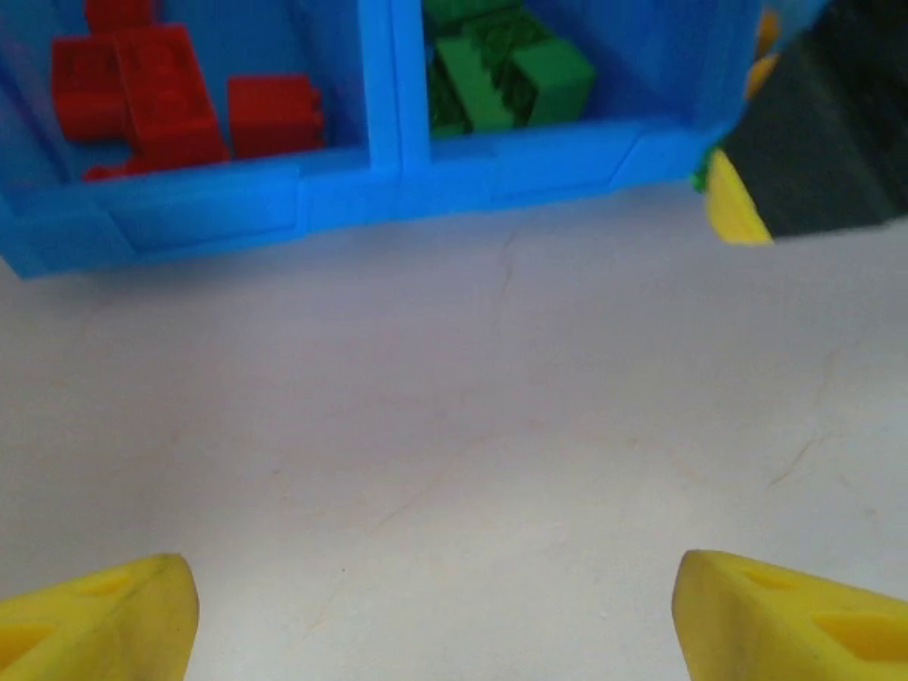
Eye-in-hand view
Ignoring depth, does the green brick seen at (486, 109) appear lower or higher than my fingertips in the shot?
The green brick seen at (486, 109) is higher in the shot.
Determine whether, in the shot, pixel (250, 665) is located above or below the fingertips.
In the shot, pixel (250, 665) is below the fingertips.
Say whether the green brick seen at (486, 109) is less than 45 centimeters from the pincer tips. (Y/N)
Y
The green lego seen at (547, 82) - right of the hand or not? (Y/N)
Y
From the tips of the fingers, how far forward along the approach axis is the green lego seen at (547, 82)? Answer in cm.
Something like 27.4 centimeters.
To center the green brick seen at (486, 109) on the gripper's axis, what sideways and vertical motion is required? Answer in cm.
It's 2.7 centimeters right and 5.8 centimeters up in the gripper's frame.
